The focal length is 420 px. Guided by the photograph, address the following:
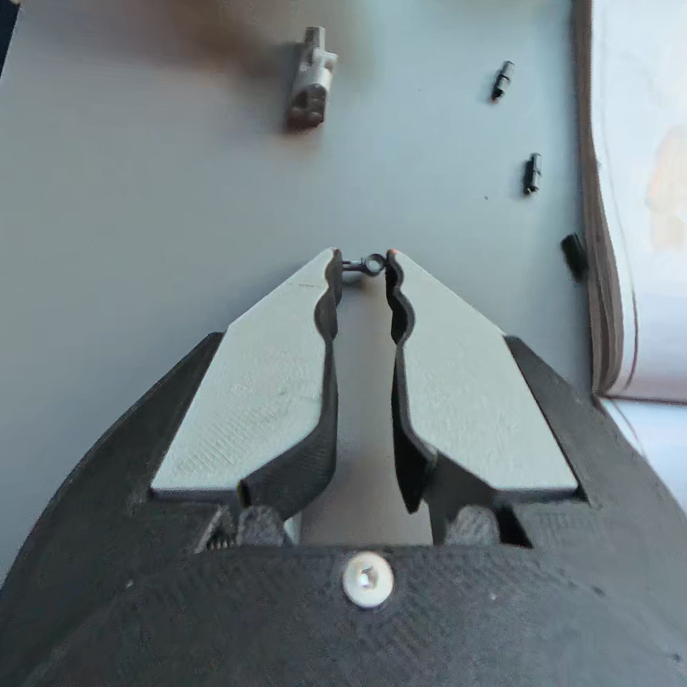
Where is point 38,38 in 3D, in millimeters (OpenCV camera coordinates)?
(-117, -120, 153)

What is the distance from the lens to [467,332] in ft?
0.311

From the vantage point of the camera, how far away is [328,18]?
163mm

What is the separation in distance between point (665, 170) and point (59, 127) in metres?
0.243

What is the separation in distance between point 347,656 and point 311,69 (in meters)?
0.160

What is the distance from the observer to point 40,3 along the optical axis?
15.4cm

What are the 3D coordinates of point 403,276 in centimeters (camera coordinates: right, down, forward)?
(1.7, -2.1, 11.5)

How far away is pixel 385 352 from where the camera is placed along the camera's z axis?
0.509 ft

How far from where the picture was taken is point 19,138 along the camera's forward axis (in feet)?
0.494

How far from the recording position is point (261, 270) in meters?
0.154

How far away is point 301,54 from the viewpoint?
146mm

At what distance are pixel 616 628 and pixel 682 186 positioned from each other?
187mm

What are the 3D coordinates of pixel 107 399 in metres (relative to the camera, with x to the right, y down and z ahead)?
(-0.078, 0.016, 0.147)

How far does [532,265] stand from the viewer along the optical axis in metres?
0.162

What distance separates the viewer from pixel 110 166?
153 millimetres

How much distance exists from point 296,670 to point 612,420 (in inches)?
5.66
